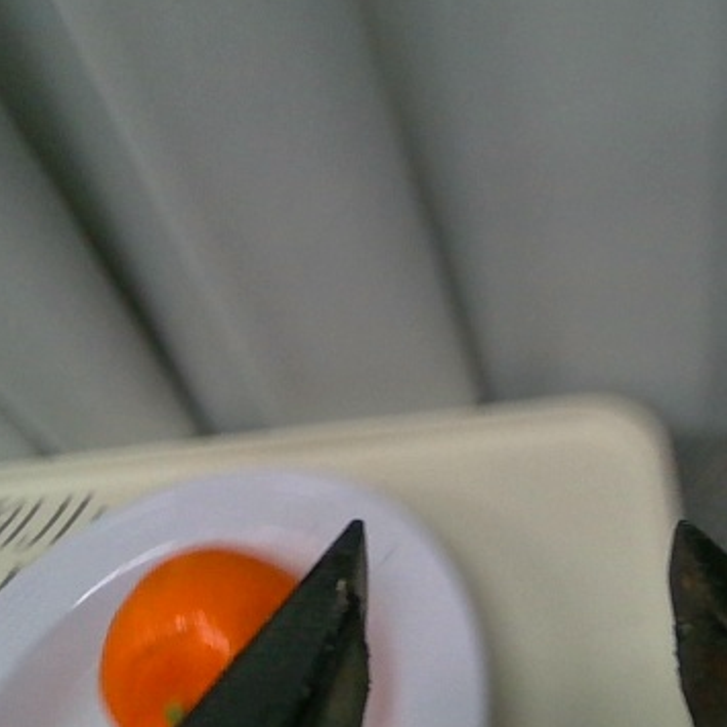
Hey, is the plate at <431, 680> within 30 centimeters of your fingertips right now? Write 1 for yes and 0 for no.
1
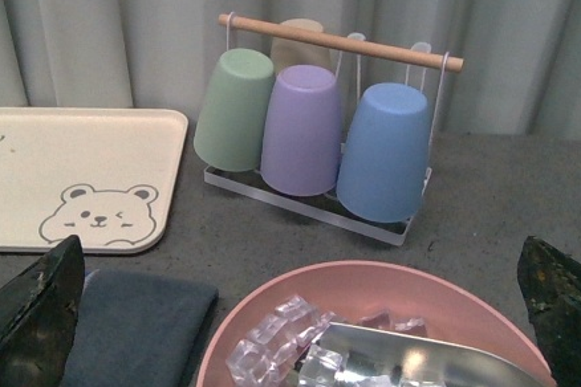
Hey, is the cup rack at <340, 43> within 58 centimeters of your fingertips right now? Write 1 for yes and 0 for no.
1
